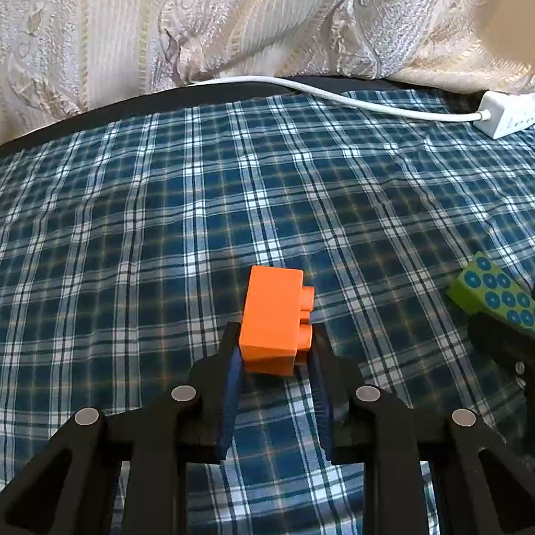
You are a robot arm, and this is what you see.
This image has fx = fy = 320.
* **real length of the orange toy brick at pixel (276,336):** 4 cm
